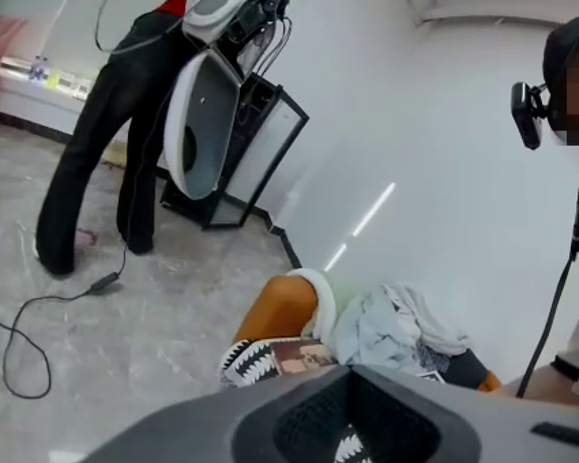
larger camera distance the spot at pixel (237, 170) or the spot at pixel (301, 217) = spot at pixel (301, 217)
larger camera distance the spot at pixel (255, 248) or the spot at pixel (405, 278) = spot at pixel (255, 248)
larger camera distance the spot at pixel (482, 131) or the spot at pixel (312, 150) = spot at pixel (312, 150)
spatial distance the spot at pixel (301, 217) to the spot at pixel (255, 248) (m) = 0.5
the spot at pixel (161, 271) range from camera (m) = 1.0
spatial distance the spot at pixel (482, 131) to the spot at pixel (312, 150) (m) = 1.4
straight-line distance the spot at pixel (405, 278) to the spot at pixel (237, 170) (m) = 1.3
